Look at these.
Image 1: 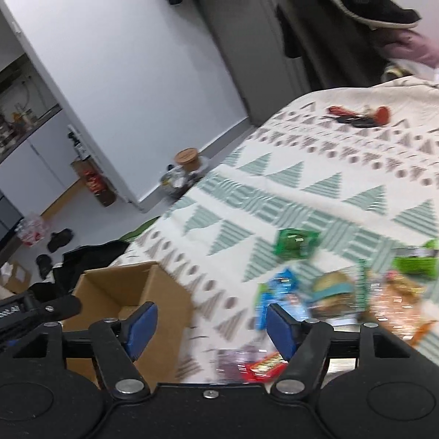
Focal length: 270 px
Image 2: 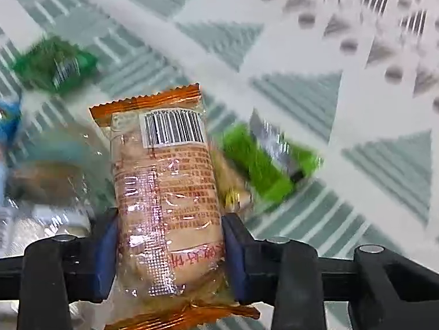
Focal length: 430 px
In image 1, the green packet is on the right.
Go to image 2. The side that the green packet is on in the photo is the left.
